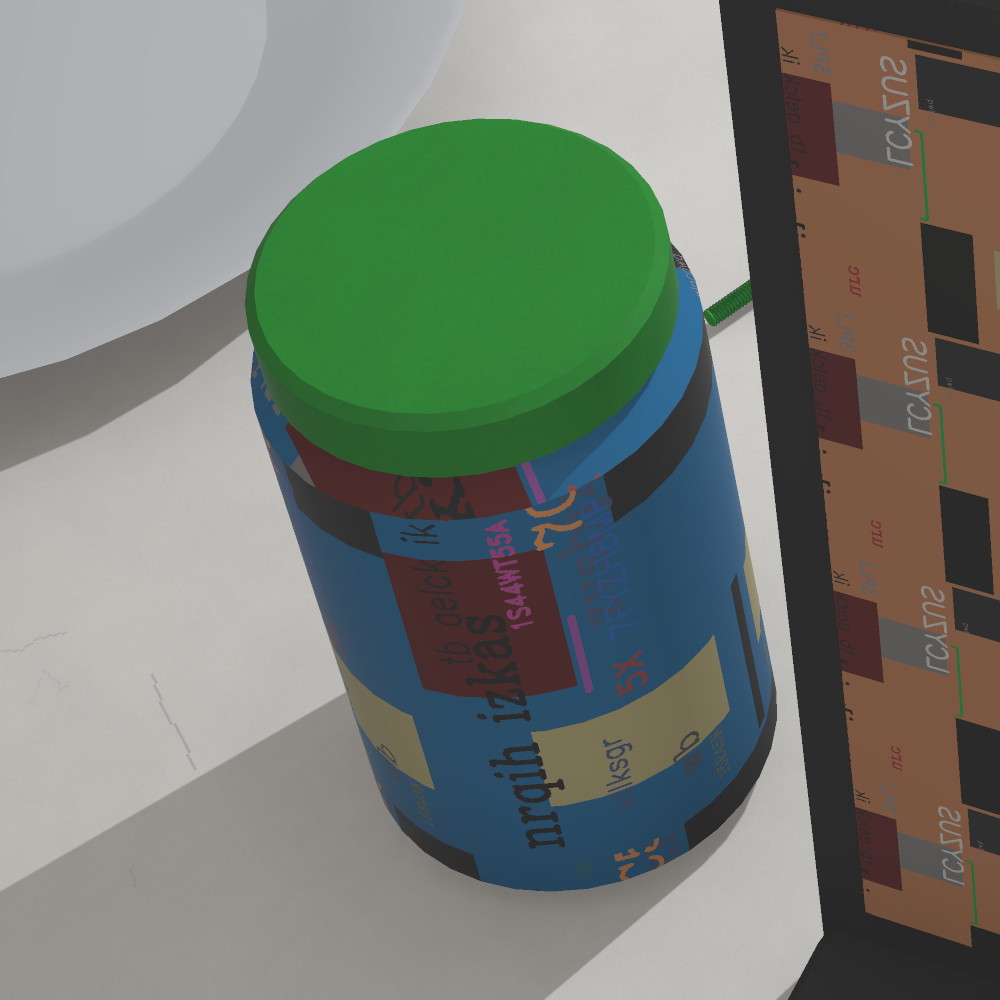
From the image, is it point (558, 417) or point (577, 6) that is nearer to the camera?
point (558, 417)

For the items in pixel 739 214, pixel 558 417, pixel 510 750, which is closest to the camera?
pixel 558 417

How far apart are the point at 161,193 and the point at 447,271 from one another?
0.220 metres

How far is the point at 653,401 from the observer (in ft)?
2.078

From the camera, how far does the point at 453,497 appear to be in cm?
62.7

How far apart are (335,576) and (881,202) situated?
142 mm

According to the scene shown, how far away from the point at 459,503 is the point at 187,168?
0.787 feet

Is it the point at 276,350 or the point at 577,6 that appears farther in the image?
the point at 577,6

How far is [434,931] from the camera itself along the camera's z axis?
0.710 m

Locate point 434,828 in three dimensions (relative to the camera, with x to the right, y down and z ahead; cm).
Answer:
(-1.2, 5.9, 70.3)

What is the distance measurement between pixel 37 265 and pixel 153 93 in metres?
0.054

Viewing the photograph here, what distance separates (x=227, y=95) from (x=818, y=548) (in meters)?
0.287

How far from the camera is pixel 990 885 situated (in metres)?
0.650

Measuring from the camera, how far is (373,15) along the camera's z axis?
85.4 centimetres

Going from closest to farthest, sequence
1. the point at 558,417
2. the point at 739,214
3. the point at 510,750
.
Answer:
the point at 558,417 → the point at 510,750 → the point at 739,214

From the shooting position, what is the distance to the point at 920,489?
0.591 meters

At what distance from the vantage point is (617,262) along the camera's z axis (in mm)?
631

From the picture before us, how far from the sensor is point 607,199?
640mm

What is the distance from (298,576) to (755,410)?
0.316 ft

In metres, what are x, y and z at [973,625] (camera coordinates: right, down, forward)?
(0.073, 0.019, 0.607)

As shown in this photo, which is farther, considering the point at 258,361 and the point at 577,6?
the point at 577,6

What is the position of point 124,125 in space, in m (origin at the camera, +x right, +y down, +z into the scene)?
(-0.082, -0.082, 0.860)

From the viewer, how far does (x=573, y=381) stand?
61.7 centimetres
